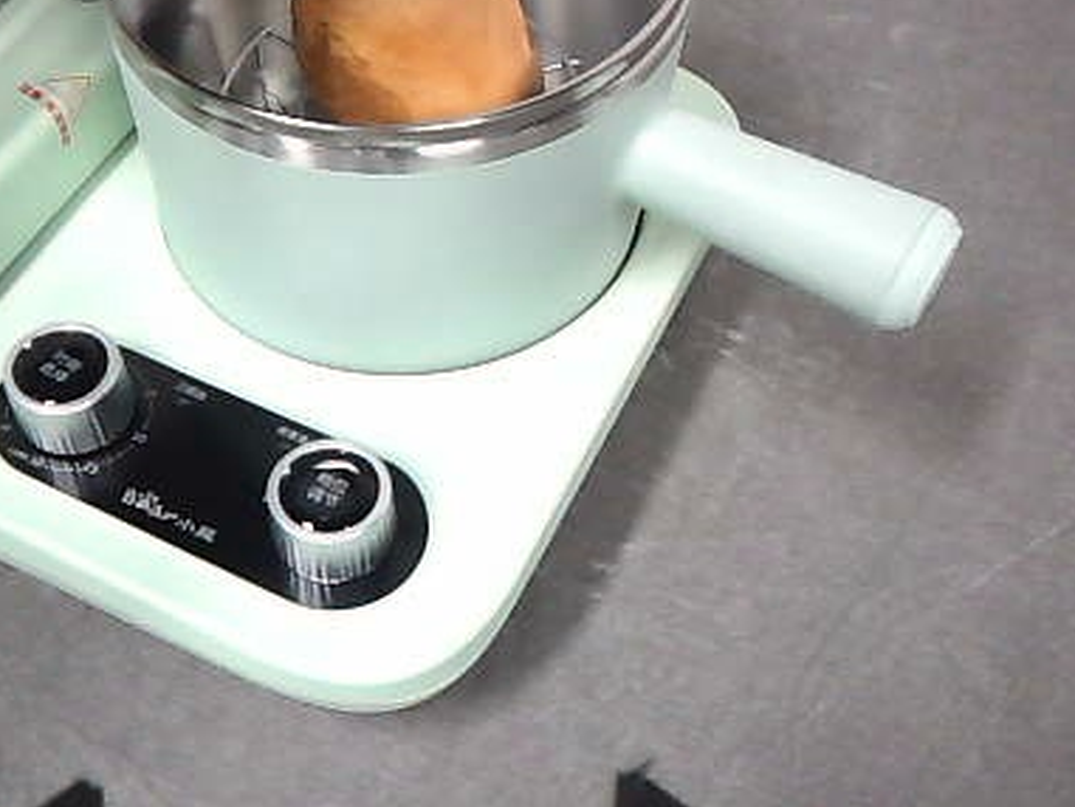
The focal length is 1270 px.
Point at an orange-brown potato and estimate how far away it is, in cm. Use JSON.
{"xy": [407, 32], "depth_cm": 32.8}
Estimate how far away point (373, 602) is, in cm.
33.2
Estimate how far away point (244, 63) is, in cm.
38.5
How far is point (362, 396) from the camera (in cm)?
36.9
